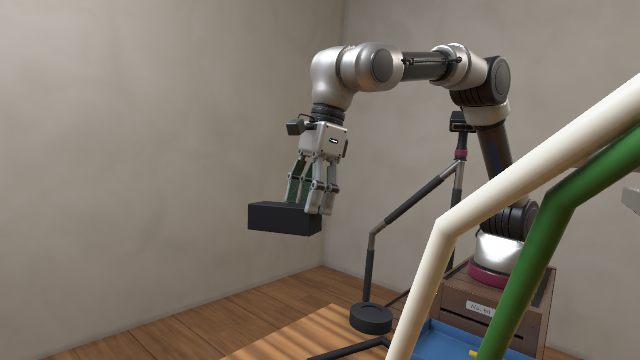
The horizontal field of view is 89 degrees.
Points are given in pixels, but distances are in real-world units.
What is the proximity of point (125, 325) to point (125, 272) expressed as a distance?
339mm

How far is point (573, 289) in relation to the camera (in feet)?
7.075

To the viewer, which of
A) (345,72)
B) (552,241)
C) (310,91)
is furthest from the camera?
(310,91)

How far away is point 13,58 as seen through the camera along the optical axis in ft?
4.876

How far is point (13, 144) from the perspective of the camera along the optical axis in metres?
1.520

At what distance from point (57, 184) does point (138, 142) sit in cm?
45.1

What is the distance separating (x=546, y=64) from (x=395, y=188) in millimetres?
1423

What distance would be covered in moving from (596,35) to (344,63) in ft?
7.925

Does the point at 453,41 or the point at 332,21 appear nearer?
the point at 453,41

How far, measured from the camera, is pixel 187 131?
2165mm

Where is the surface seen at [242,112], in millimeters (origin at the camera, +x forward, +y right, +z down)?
(2484, -590, -514)

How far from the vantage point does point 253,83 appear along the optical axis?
8.304ft

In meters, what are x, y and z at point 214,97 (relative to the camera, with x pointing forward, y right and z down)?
(2.288, -0.739, -0.578)

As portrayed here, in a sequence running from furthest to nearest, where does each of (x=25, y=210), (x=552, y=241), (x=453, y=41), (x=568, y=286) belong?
(x=453, y=41) → (x=568, y=286) → (x=25, y=210) → (x=552, y=241)

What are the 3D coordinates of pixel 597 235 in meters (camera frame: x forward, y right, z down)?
(2.077, 1.766, 0.353)

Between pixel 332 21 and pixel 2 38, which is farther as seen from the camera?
pixel 332 21

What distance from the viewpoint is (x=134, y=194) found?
1956 millimetres

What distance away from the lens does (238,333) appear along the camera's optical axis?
2.083 meters

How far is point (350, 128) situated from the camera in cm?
325.9

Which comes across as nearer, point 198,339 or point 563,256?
point 198,339

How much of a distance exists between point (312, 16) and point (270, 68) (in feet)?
2.387

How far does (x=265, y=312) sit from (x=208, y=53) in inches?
73.47

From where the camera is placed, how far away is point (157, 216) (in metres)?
2.078
